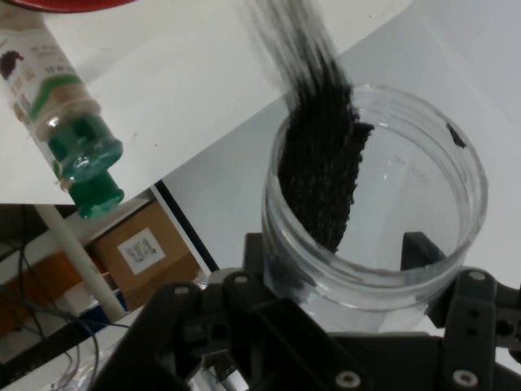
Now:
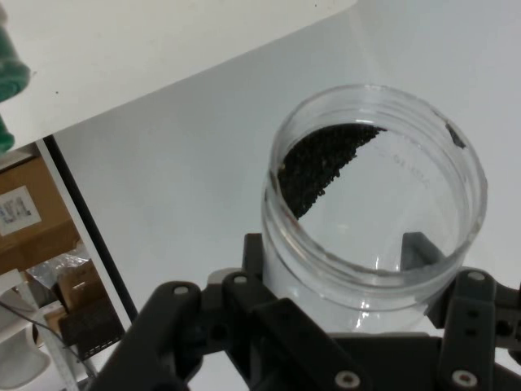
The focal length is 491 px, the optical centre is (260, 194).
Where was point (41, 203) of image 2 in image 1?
[162, 240]
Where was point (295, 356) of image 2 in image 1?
on the gripper
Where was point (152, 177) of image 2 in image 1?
[252, 202]
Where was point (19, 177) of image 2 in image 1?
[141, 220]
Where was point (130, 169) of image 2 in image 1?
[232, 198]
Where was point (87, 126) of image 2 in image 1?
[189, 166]
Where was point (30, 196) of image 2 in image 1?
[153, 236]
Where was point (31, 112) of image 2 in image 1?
[139, 165]
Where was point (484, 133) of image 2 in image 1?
out of view
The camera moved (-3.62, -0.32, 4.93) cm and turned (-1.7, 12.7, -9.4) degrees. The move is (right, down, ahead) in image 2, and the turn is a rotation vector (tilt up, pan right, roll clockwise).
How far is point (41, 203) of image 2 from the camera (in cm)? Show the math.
Same point in image 1: (162, 240)
Lens distortion: small
With the camera's turn undone = (162, 240) rotated by (1.7, -12.7, 9.4) degrees = (37, 201)
Shift in x = 37 - 41 = -4 px, too small to triangulate
Depth ≈ 121.0 cm
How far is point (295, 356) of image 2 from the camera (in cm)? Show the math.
Same point in image 1: it moves with the camera, so can't triangulate
Depth ≈ 9.9 cm
